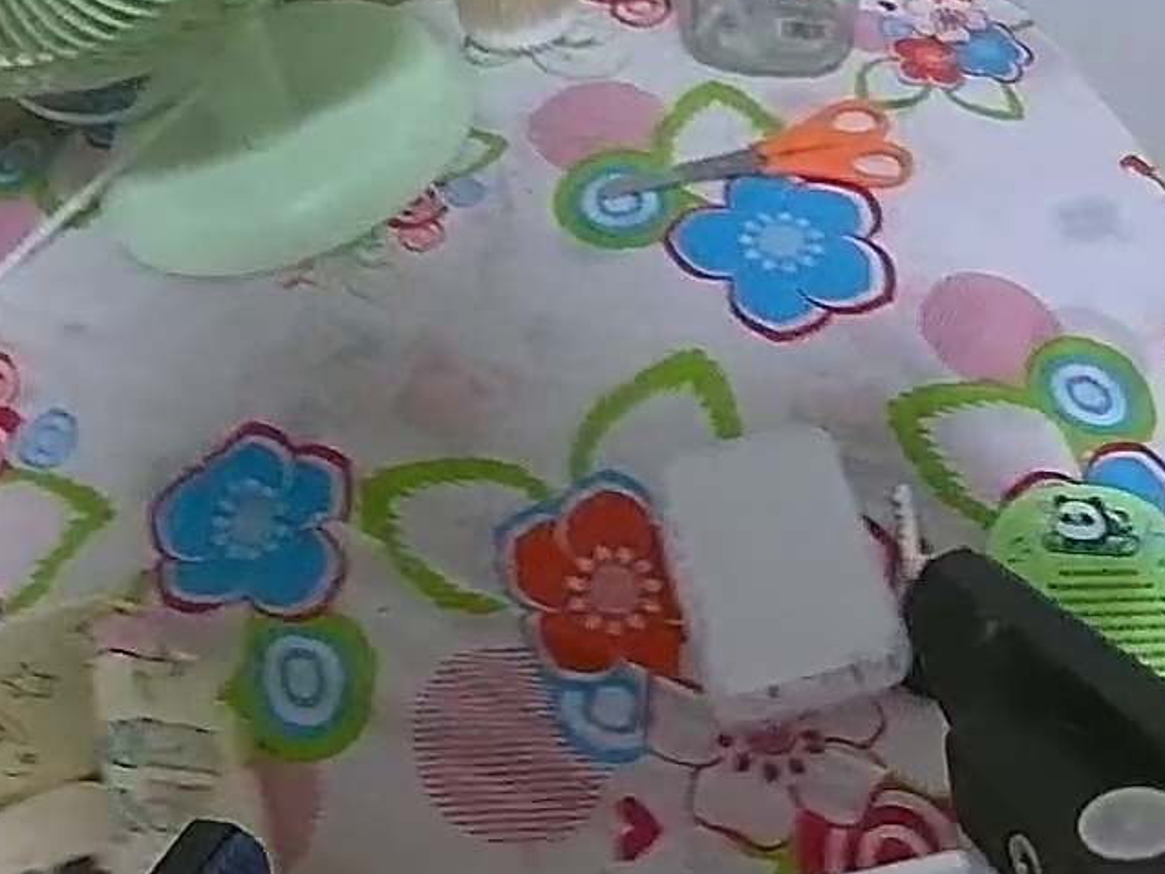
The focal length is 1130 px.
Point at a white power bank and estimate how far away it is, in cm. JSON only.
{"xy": [780, 567], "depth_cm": 31.8}
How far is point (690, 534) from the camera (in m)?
0.324
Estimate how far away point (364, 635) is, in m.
0.338
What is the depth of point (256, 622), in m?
0.338
